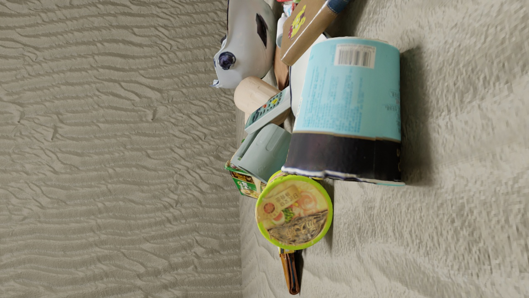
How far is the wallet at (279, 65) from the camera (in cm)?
85.8
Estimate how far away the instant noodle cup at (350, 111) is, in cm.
34.6
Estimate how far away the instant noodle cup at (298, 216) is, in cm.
60.2
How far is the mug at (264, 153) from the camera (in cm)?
75.4
